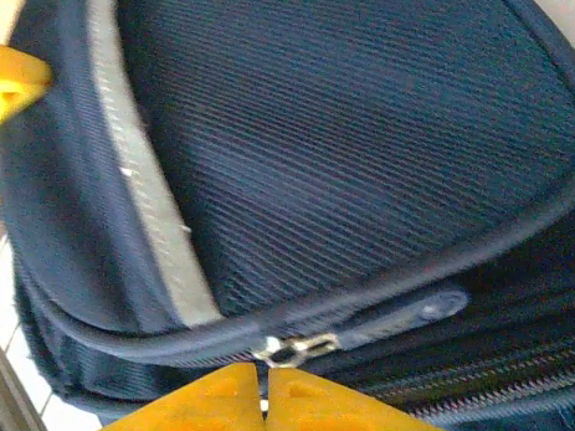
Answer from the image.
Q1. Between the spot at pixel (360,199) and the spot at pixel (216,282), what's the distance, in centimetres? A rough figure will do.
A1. 4 cm

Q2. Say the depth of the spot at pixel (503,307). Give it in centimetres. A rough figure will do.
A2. 14 cm

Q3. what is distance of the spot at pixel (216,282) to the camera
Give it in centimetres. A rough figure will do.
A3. 12 cm

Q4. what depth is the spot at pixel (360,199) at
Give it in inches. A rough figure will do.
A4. 5 in

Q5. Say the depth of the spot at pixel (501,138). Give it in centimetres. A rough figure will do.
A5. 13 cm

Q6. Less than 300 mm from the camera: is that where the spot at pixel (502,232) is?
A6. yes

